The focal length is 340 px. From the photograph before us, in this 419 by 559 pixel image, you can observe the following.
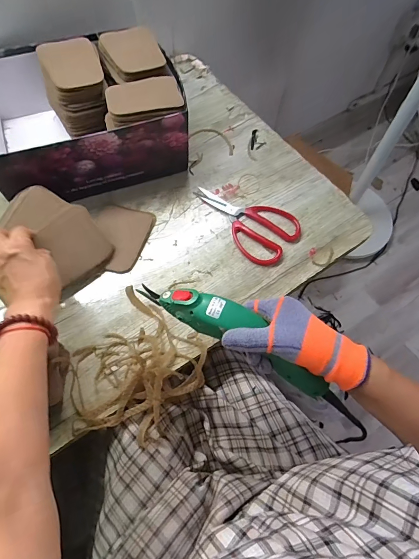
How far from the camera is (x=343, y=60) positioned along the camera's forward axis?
130.2 cm

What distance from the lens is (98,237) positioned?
0.52 m

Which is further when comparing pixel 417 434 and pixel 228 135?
pixel 228 135

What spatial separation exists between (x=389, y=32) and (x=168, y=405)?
4.944 feet

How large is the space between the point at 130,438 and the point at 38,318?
7.37 inches

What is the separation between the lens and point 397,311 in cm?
108.2

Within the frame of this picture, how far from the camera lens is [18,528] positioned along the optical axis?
0.726 ft

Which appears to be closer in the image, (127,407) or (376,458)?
(376,458)

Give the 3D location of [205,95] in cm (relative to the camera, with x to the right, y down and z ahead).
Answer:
(-1.0, -39.7, 73.7)

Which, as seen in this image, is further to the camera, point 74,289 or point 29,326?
point 74,289

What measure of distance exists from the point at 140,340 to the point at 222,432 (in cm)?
17.3

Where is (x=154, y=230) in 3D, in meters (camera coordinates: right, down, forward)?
(-0.092, -0.082, 0.566)

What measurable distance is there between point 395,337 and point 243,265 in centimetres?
76.1

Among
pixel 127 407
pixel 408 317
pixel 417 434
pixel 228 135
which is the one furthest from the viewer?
pixel 408 317

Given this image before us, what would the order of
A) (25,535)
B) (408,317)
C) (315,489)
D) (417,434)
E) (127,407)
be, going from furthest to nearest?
1. (408,317)
2. (127,407)
3. (417,434)
4. (315,489)
5. (25,535)

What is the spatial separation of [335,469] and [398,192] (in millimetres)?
1328

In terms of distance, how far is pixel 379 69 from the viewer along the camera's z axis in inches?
55.31

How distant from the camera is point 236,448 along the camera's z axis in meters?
0.47

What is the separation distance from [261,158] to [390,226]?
0.81m

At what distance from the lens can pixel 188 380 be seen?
45.6 cm

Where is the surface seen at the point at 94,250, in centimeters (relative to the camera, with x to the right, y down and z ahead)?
(-17.3, -4.4, 51.5)

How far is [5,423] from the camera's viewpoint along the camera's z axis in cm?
26.5

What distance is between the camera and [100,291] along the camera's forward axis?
511mm
